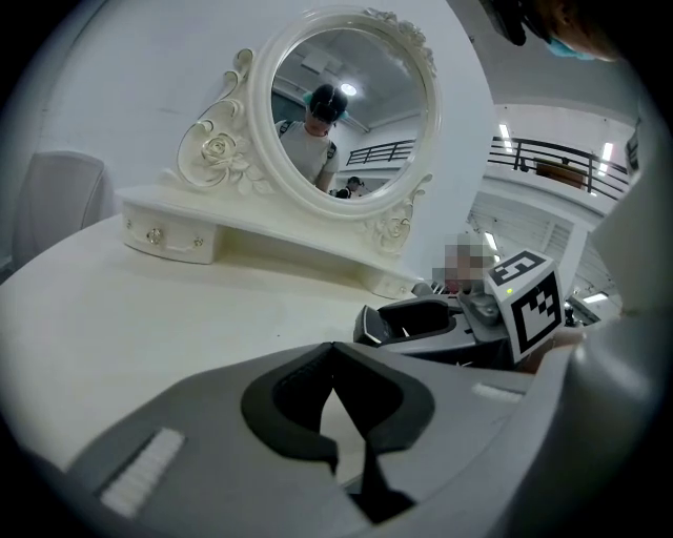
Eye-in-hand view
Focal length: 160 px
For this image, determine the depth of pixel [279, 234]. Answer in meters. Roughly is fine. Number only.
0.25

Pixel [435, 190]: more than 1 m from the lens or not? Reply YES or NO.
NO

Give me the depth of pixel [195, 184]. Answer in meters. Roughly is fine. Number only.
0.23

